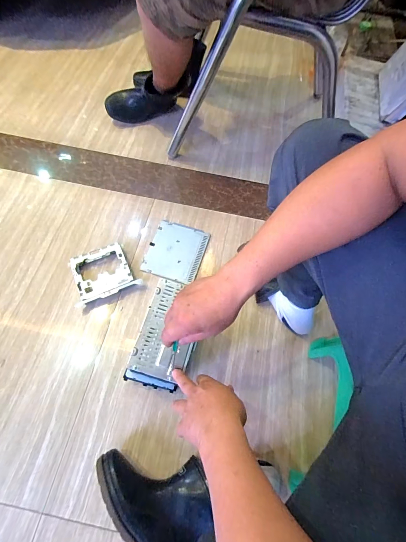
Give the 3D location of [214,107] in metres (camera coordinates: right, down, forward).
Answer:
(0.045, -0.636, 1.077)

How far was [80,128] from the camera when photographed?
1.013 meters

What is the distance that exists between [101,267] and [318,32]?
820mm

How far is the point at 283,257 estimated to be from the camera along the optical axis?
0.335 meters

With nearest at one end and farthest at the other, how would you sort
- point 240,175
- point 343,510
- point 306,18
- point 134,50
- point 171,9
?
point 343,510 → point 171,9 → point 306,18 → point 240,175 → point 134,50

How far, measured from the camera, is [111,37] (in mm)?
1350

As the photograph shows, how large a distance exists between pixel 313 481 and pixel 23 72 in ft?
5.243

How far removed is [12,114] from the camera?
101.9 centimetres

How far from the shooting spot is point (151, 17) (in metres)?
0.608

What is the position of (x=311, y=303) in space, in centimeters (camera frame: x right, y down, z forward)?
(24.2, 7.3, 61.3)

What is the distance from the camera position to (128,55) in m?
1.202

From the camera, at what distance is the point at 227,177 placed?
0.955 metres

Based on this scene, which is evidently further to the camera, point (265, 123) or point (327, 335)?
point (265, 123)

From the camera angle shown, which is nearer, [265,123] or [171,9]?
[171,9]

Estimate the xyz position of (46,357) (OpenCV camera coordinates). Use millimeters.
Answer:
(-380, 212, 675)

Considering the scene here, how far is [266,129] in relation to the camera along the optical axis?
107.3cm

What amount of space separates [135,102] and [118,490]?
1.087 metres

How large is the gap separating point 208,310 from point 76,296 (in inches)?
20.74

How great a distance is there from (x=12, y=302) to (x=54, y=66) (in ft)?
3.354

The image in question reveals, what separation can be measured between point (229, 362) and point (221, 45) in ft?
2.612

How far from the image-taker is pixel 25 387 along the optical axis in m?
0.648

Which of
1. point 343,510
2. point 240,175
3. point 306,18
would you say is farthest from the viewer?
point 240,175

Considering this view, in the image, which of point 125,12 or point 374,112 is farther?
point 125,12
